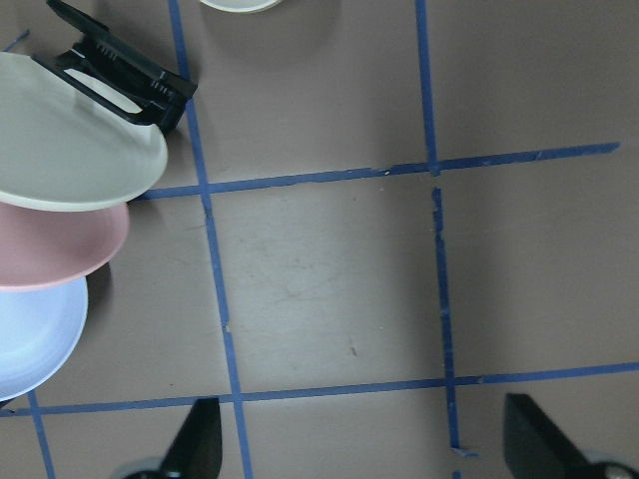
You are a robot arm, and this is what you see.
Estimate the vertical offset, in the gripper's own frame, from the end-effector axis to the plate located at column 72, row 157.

up: 4.0 in

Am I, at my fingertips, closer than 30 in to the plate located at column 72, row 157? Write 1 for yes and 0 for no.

1

